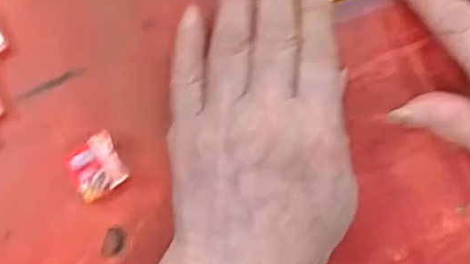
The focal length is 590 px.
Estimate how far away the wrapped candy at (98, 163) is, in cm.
28.1
